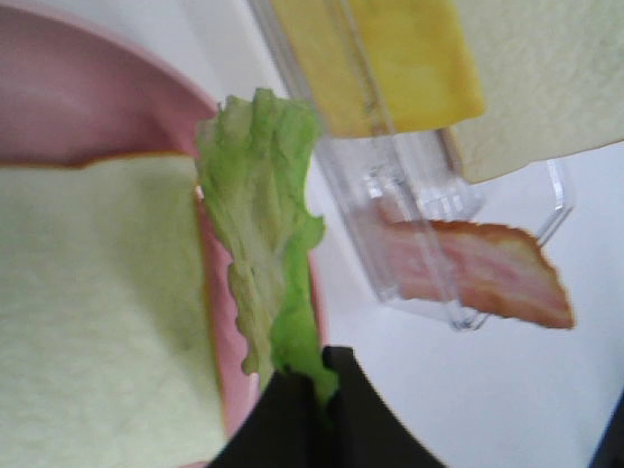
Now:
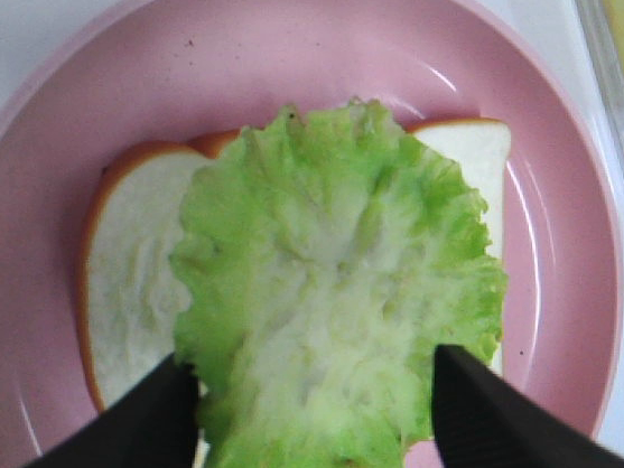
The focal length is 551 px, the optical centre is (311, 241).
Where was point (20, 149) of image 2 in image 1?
out of view
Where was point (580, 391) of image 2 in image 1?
hidden
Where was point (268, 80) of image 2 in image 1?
out of view
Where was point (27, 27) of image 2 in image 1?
out of view
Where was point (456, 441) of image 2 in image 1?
on the gripper
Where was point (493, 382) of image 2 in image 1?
on the gripper
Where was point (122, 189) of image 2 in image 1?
out of view
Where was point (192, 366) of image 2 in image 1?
on the gripper
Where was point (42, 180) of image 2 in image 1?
out of view
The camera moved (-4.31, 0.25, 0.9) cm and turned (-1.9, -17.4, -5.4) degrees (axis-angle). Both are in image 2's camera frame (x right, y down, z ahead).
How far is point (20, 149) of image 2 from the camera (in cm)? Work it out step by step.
Same point in image 1: out of view, so can't triangulate
Depth ~ 12.7 cm
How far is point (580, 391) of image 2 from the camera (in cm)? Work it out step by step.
Same point in image 1: hidden, so can't triangulate
Depth ~ 20.2 cm
